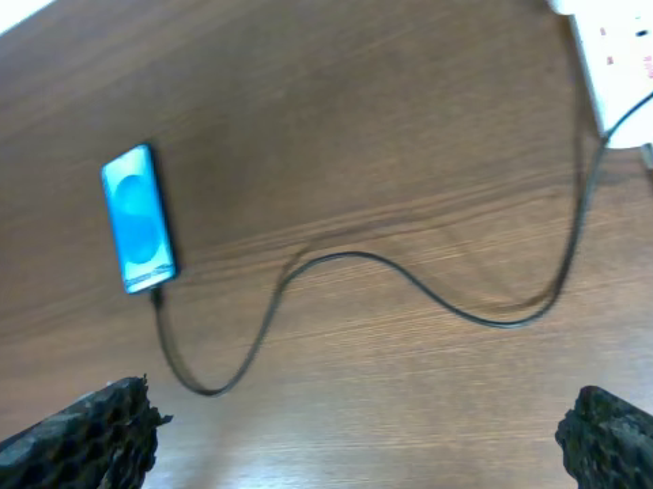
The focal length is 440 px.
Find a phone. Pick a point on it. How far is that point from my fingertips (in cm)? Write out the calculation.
Where the fingertips would meet: pixel (363, 404), depth ≈ 9.5 cm
Phone: pixel (143, 246), depth ≈ 48.2 cm
Ahead = object depth - fingertip depth = 48.2 - 9.5 = 38.7 cm
Right of the fingertips ≈ -24.2 cm
Down from the fingertips ≈ -3.1 cm
Straight-line distance = √(ahead² + right² + down²) = √(38.7² + (-24.2)² + (-3.1)²) = 45.7 cm
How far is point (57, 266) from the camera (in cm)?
54.5
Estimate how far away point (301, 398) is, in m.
0.413
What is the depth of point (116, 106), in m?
0.526
